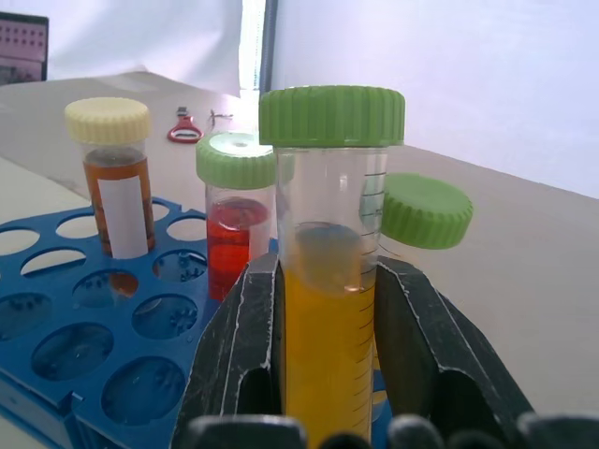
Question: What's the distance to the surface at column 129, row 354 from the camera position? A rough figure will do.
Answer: Roughly 143 millimeters.

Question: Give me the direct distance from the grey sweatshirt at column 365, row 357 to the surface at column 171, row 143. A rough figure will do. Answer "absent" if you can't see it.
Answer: absent

